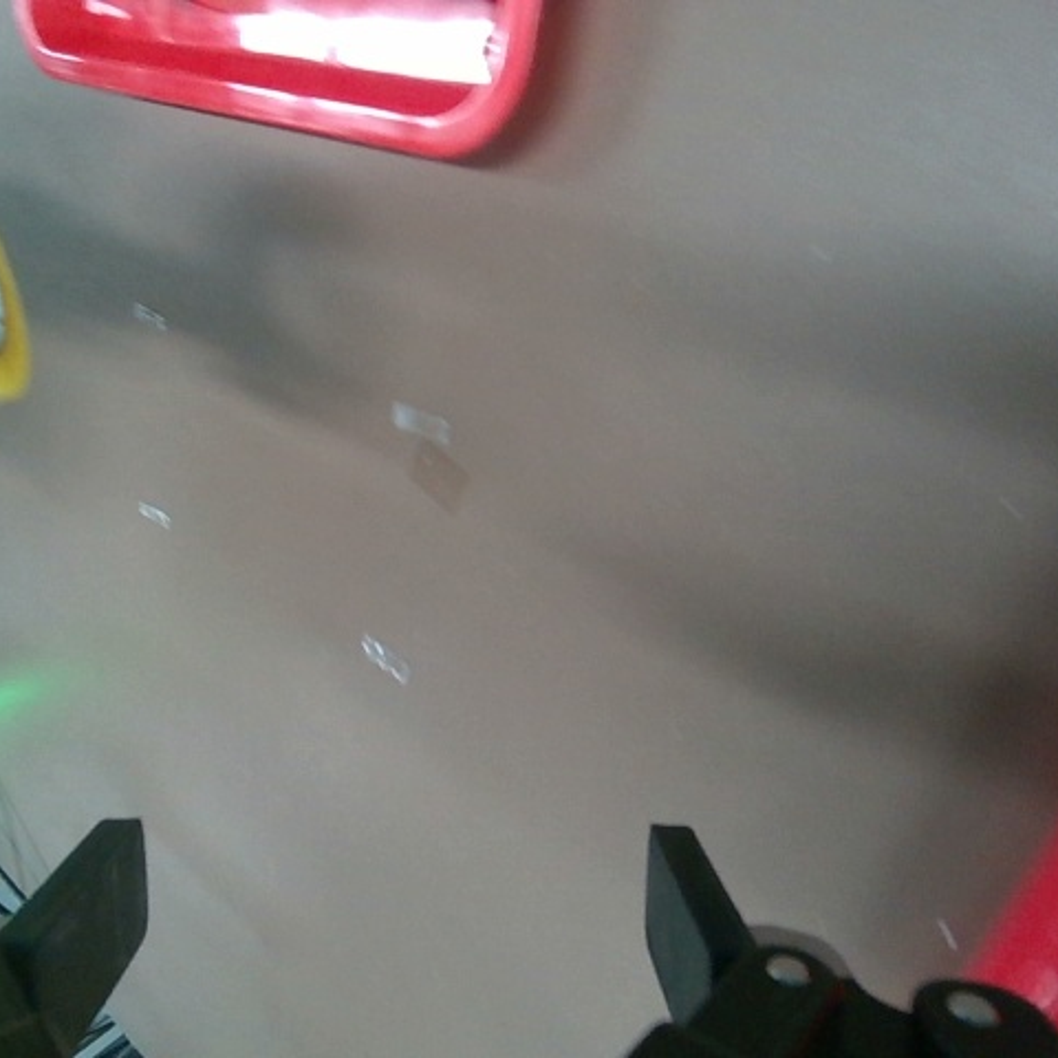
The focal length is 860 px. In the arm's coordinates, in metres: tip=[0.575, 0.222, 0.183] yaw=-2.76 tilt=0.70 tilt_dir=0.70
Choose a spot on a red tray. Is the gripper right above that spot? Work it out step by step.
Red tray: at (400, 76)
Spot straight below the gripper: (756, 566)
Gap right in the image ≈ -0.150 m
Gap up in the image ≈ 0.172 m
Image right, in the arm's axes = (cos(yaw), sin(yaw)) = (cos(-2.76), sin(-2.76)) = (-0.928, -0.372)
Image up, in the arm's axes = (-sin(yaw), cos(yaw)) = (0.372, -0.928)
Move = gap right · image right + gap up · image up = -0.150 · (-0.928, -0.372) + 0.172 · (0.372, -0.928) = (0.203, -0.104) m
New position = tip + move = (0.575, 0.222) + (0.203, -0.104) = (0.778, 0.118) m
Length of the move = √(0.203² + (-0.104)²) = 0.228 m
Lined up (within 0.02 m)? 0.228 ≥ 0.02, so no
